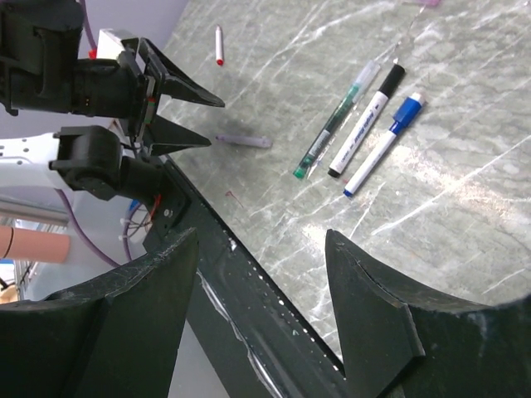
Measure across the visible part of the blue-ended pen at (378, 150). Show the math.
Actual span ≈ 11.0 cm
Edge pixels: (346, 195), (421, 94)
Apparent span = √((421 - 346)² + (195 - 94)²) = 126 px
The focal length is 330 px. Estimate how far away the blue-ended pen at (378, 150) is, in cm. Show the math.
Distance from the camera = focal length · actual span / apparent span = 330 · 11.0 / 126 = 28.8 cm
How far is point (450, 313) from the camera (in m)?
0.042
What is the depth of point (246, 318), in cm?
35.3
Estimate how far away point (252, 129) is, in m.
0.430
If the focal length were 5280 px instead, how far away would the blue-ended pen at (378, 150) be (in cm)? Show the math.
Distance from the camera = focal length · actual span / apparent span = 5280 · 11.0 / 126 = 461.0 cm
